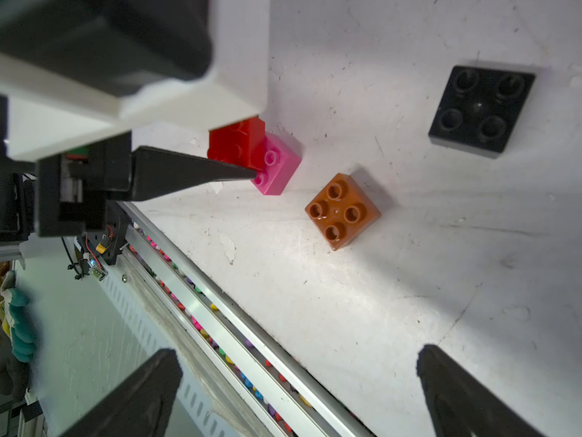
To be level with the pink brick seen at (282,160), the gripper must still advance 105 mm.
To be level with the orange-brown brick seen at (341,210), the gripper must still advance 74 mm.
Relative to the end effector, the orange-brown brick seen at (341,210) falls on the right.
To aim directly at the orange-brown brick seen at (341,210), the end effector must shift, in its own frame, up.
